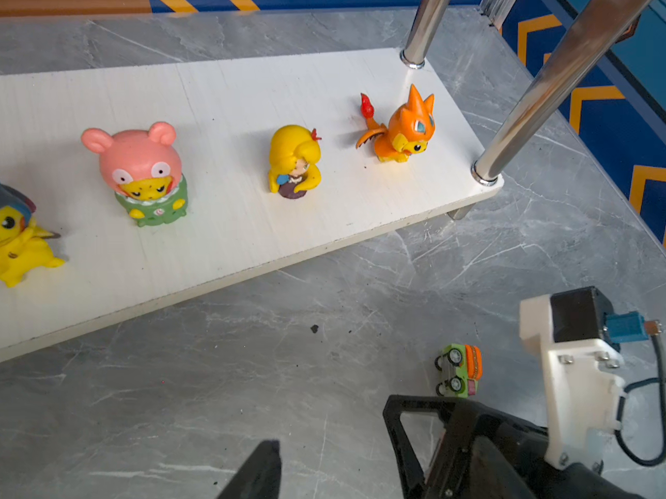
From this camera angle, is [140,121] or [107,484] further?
[140,121]

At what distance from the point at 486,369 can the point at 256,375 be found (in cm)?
21.6

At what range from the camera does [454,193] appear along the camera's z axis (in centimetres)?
32.7

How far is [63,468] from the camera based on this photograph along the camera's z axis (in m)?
0.249

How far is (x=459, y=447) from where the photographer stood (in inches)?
6.49

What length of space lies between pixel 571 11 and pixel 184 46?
60.1 cm

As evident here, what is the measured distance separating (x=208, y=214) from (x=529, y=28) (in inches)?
26.80

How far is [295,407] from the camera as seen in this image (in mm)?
284

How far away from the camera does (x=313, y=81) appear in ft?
1.169

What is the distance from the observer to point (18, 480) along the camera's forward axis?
0.799 ft

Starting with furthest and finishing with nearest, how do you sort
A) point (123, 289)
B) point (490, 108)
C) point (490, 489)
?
1. point (490, 108)
2. point (123, 289)
3. point (490, 489)

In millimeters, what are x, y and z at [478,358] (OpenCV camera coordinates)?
(133, 93, 298)

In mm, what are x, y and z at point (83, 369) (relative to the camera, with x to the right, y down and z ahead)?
(-178, 82, 276)

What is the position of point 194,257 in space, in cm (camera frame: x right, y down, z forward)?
(-9.4, 0.6, 25.7)

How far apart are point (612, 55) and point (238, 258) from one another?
64.2 centimetres

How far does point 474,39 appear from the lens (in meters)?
0.572

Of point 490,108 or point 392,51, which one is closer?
point 392,51

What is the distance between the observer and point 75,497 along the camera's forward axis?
0.243 metres

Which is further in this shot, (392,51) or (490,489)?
(392,51)

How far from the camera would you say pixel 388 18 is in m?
0.546

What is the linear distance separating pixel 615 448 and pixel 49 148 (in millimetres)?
541

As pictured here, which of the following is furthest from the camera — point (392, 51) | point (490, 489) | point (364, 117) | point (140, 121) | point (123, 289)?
point (392, 51)

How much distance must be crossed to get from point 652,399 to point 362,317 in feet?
1.104
